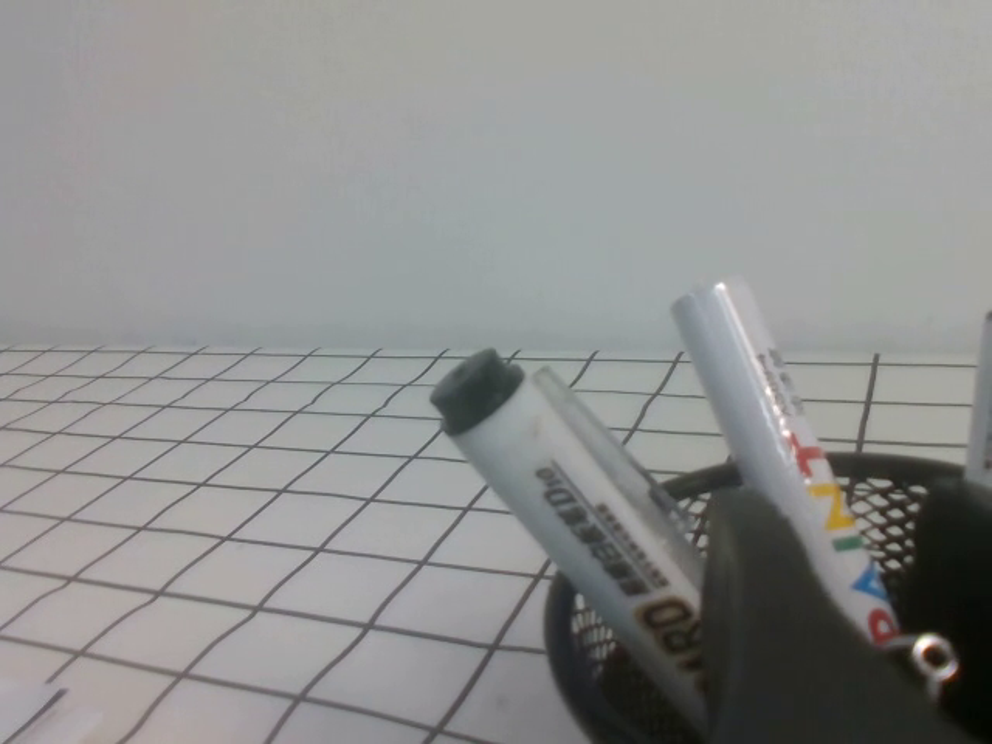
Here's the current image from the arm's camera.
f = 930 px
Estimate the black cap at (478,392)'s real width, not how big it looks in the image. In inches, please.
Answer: About 0.5 in
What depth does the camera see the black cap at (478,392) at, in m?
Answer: About 0.140 m
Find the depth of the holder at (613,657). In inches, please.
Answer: About 6.3 in
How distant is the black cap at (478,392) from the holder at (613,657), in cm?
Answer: About 5.4 cm
